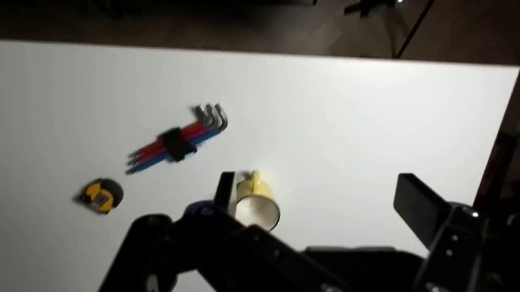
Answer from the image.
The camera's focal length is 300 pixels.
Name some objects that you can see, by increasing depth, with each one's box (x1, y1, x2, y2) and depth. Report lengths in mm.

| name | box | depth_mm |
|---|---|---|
| hex key set | [127, 104, 228, 174] | 579 |
| yellow mug | [235, 170, 280, 231] | 669 |

